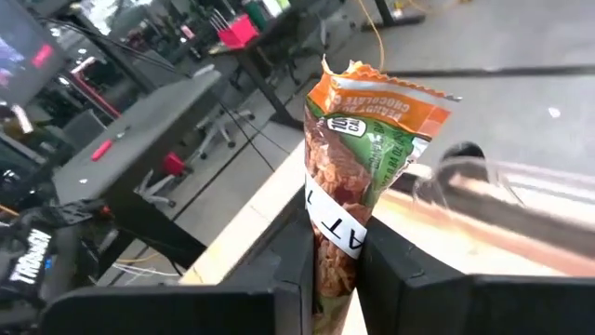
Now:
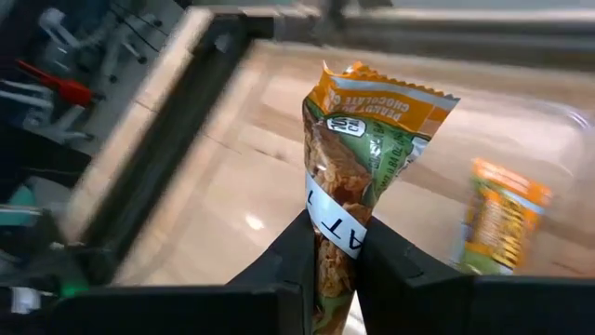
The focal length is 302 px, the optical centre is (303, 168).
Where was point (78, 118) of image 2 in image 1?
[167, 186]
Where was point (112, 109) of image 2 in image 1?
[196, 182]
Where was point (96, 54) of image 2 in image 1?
[196, 135]
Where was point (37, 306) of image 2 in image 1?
out of view
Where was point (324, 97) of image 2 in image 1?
moved
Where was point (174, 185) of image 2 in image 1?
hidden
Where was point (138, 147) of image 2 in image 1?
[252, 250]
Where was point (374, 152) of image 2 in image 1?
moved
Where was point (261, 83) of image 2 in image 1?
hidden
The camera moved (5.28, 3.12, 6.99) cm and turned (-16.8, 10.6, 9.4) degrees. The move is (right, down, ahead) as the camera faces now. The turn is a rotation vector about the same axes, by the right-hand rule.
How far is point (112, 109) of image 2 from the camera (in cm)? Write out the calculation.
Match in image 1: (196, 182)
Lens distortion: small
Corrected for the turn = (196, 182) rotated by (16.8, -10.6, -9.4) degrees = (121, 114)
Parallax in x = 121 - 112 = 9 px, too small to triangulate
Estimated depth ~ 245.6 cm
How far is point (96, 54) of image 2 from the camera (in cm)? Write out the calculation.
Match in image 1: (196, 135)
Lens distortion: small
Corrected for the turn = (196, 135) rotated by (16.8, -10.6, -9.4) degrees = (104, 59)
Parallax in x = 104 - 96 = 8 px, too small to triangulate
Estimated depth ~ 270.5 cm
